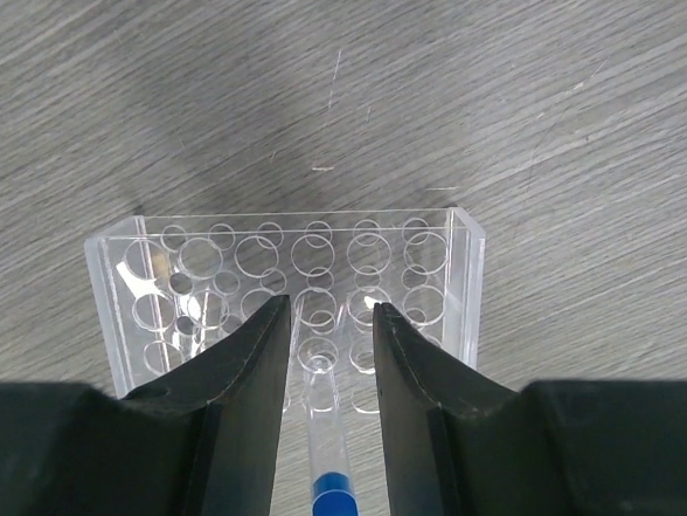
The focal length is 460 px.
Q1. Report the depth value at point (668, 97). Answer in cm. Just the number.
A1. 16.7

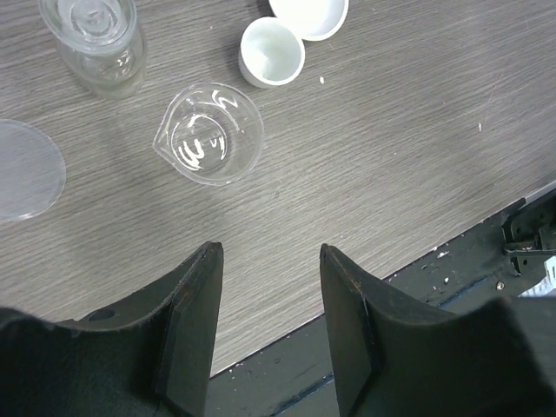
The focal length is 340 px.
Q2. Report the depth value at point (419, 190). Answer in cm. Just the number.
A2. 33.0

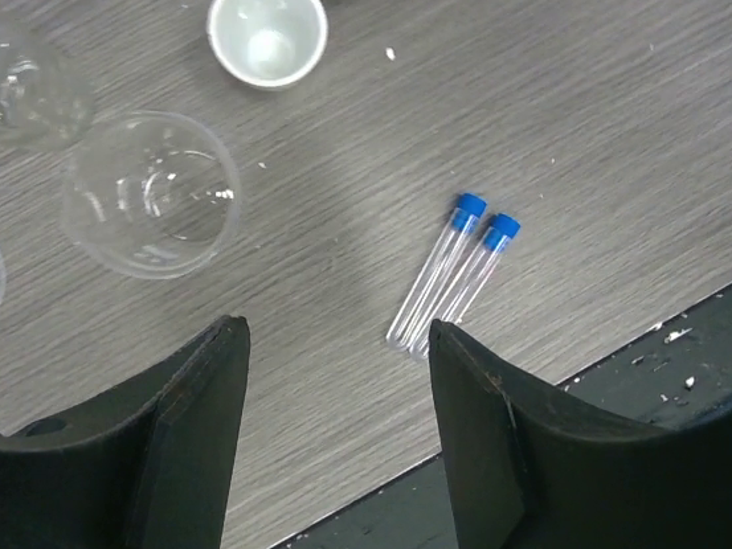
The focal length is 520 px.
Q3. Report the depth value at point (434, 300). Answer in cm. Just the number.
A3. 26.3

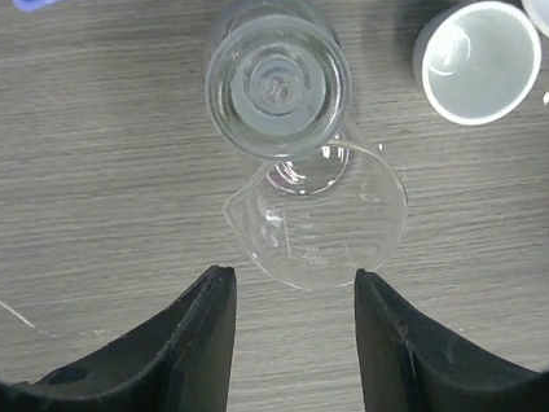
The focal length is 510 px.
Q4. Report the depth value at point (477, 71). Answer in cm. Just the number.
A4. 20.7

